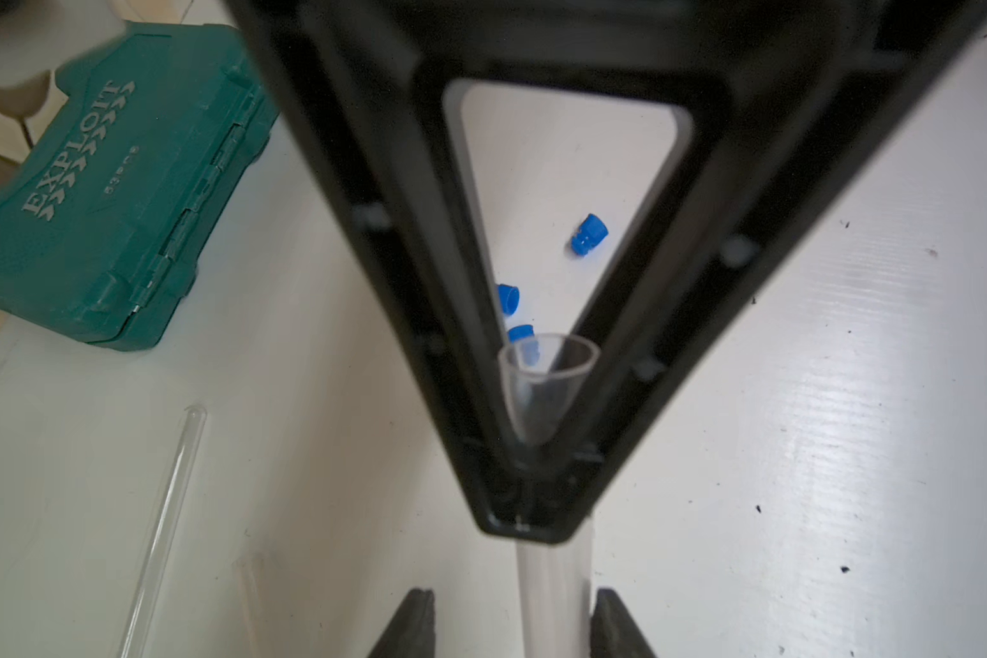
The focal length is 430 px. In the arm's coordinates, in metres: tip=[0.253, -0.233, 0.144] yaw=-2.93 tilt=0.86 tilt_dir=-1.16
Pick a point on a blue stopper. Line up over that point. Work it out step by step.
Blue stopper: at (588, 235)
Going straight down, the gripper lands at: (571, 575)
Offset right in the image: about 0.021 m
Offset up in the image: about 0.177 m
Image right, in the arm's axes = (cos(yaw), sin(yaw)) = (cos(-2.93), sin(-2.93)) = (-0.978, -0.210)
Image up, in the arm's axes = (-sin(yaw), cos(yaw)) = (0.210, -0.978)
Move = offset right * image right + offset up * image up = 0.021 * (-0.978, -0.210) + 0.177 * (0.210, -0.978) = (0.017, -0.178) m
New position = tip + move = (0.253, -0.233) + (0.017, -0.178) = (0.270, -0.411) m
Length of the move = sqrt(0.017^2 + (-0.178)^2) = 0.179 m
Lined up before moving (within 0.02 m)? 0.179 >= 0.02, so no
